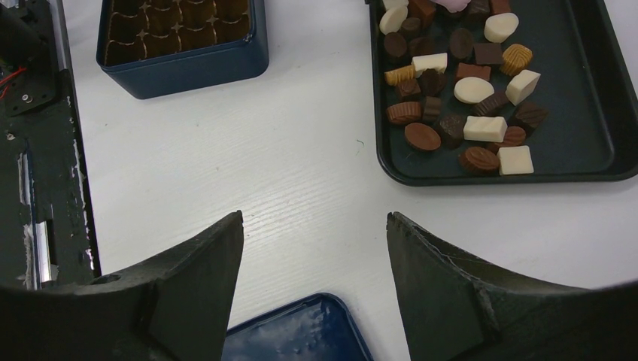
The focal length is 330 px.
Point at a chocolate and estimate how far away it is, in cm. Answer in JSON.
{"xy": [421, 137], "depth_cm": 32.2}
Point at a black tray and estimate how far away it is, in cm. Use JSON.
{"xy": [581, 144], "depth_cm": 31.5}
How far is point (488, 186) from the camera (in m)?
0.316
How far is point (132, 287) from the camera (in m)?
0.065
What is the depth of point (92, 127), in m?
0.403
